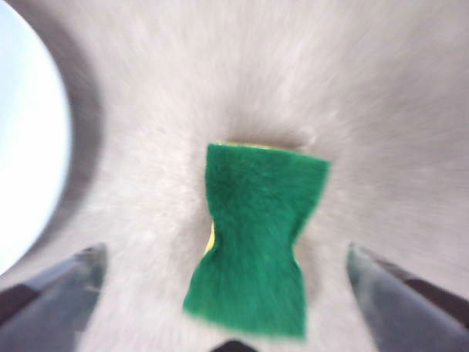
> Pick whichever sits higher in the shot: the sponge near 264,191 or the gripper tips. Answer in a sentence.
In the shot, the sponge near 264,191 appears higher than the gripper tips.
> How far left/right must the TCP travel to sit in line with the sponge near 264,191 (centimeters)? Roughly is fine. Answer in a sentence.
I need to move sideways to line up with the sponge near 264,191, and the move is 2cm right.
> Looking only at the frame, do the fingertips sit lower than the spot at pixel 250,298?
No.
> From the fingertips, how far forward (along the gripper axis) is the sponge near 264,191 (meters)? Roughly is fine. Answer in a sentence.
The forward distance from the fingertips along the gripper's pointing direction to the sponge near 264,191 is 0.05m.
